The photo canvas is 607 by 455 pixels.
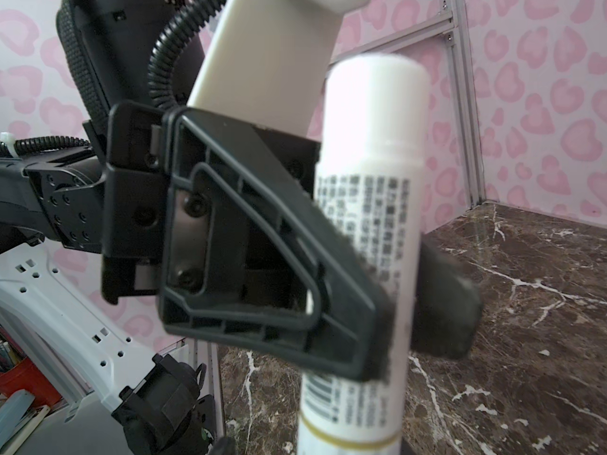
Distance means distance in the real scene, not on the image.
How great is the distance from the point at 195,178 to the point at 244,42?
0.054 metres

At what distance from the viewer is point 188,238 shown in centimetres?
10.1

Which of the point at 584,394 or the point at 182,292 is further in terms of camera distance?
the point at 584,394

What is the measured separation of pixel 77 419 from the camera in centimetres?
58.7

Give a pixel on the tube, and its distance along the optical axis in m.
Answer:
[368,196], 0.065 m

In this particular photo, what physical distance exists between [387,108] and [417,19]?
0.794 m

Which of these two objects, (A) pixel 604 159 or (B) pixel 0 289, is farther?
(A) pixel 604 159

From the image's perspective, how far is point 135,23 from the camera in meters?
0.154

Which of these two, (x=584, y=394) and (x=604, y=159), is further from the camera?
(x=604, y=159)

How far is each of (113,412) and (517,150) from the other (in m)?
0.840

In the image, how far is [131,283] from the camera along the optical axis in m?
0.115

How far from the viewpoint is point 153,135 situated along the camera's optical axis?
0.109 meters

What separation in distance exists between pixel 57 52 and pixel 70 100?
0.069 metres

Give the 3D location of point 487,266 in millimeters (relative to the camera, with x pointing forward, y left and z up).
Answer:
(568, -330, -68)

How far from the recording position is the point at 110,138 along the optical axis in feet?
0.338

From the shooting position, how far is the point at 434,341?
2.88 inches

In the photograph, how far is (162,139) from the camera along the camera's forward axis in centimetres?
10.6

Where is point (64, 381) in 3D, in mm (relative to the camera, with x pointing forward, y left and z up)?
(612, 462, -280)
